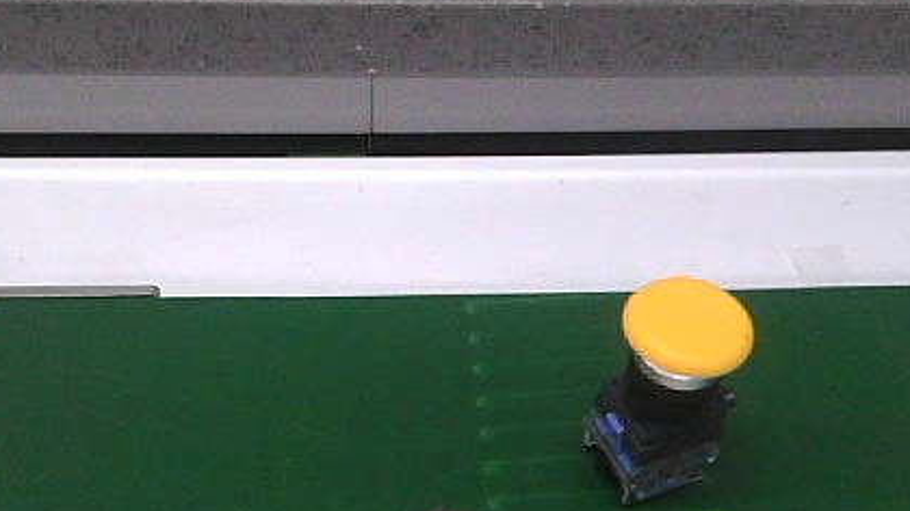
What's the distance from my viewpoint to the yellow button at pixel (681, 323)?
It's about 31.8 cm away.
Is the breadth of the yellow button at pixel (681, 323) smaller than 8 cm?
yes
